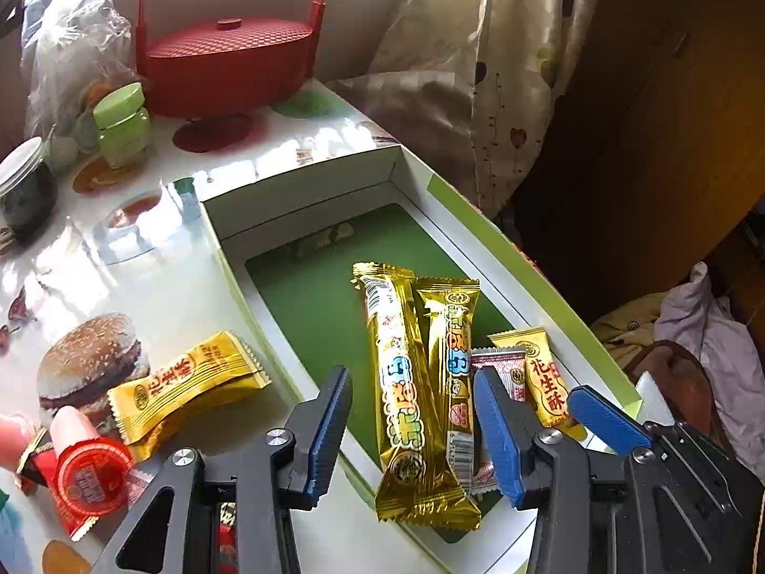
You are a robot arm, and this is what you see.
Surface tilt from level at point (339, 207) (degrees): 4
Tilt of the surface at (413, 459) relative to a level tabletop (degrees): 14
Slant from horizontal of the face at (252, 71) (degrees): 89
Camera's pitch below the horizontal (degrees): 53
